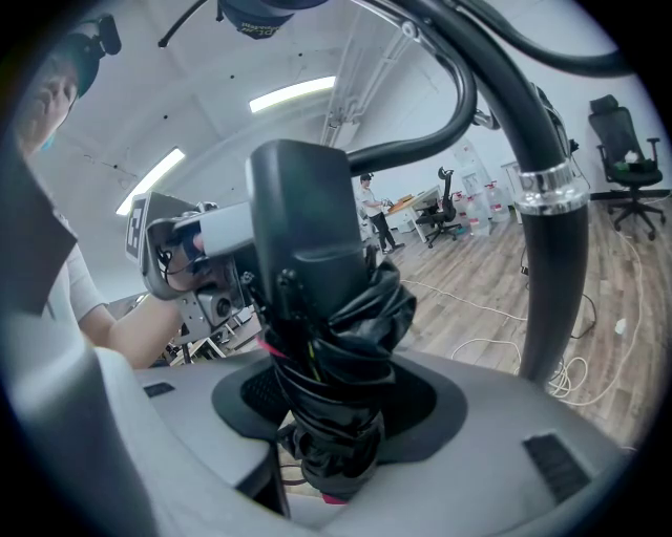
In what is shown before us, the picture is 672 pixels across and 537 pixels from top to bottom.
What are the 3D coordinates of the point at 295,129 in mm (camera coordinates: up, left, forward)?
(3113, 974, 2915)

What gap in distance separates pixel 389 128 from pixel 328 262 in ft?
13.10

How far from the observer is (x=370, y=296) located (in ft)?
0.24

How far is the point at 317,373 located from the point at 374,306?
44 millimetres

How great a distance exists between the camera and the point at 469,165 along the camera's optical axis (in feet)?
5.54

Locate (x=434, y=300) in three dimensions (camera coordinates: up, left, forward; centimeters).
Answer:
(-34.9, -93.8, 138.9)

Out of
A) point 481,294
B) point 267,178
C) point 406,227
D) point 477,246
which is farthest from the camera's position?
point 406,227

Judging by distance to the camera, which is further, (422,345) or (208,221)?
(422,345)

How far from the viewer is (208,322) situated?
0.10 metres

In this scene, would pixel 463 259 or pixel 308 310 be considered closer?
pixel 308 310

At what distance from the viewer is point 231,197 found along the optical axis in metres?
3.88

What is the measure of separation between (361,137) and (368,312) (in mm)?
4748

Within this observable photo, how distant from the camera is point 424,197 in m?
2.60

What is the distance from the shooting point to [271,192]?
61mm

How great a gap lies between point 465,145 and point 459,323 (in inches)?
97.64

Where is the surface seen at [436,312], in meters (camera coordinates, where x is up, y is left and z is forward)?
(-0.420, -0.873, 1.246)

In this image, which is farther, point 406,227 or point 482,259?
point 406,227

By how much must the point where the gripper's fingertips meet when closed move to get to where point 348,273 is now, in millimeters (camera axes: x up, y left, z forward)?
(49, -12, -35)

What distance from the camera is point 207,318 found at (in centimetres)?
10.5

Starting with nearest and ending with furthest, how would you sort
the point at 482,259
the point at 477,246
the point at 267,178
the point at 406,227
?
the point at 267,178 → the point at 482,259 → the point at 477,246 → the point at 406,227

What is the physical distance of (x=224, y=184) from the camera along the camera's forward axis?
326.9cm

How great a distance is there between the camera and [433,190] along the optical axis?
104.21 inches

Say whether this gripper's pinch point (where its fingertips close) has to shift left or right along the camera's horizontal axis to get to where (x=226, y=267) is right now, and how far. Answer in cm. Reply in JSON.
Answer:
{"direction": "left", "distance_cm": 10.3}

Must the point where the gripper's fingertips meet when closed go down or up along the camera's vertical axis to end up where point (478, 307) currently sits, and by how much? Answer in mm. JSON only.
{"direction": "down", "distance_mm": 283}

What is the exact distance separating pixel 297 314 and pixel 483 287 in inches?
64.72

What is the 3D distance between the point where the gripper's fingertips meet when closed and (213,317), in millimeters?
96

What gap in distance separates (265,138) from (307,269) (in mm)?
4158
